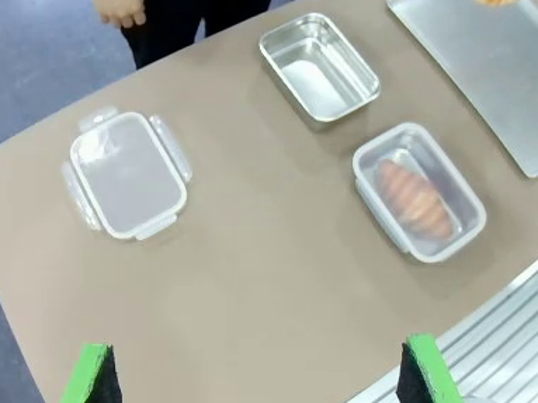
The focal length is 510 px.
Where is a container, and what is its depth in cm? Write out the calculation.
Position in the image: (326, 80)
Opposite edges: (284, 24), (350, 111)
Apparent size = √((350 - 284)² + (111 - 24)²) = 109 px
True size ≈ 17.8 cm
Depth = focal length × true size / apparent size = 510 × 17.8 / 109 = 83.3 cm
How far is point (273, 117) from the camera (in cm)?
77.8
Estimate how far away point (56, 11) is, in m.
1.95
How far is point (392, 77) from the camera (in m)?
0.81
